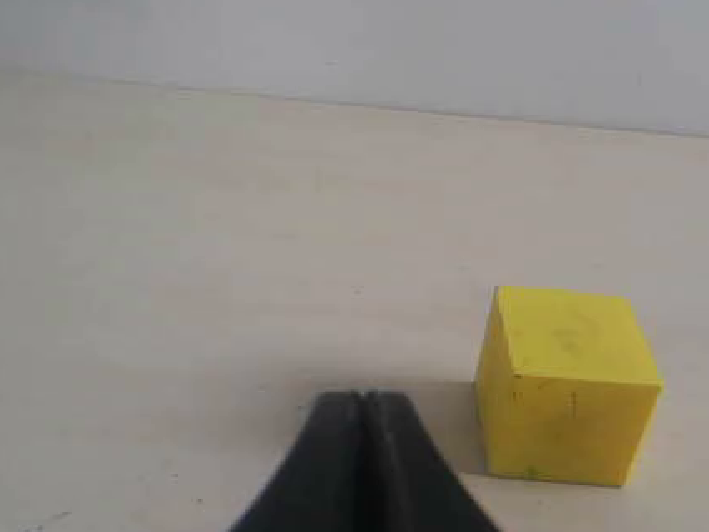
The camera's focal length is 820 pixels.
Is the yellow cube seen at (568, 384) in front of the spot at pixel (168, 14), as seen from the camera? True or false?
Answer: True
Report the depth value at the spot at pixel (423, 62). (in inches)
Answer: 24.7 inches.
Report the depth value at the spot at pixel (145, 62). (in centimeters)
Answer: Roughly 64.7 centimeters.
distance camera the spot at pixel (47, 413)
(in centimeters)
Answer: 36.8 centimeters from the camera.
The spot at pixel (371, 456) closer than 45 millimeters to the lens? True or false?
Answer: False
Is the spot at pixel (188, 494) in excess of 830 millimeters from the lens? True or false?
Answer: False
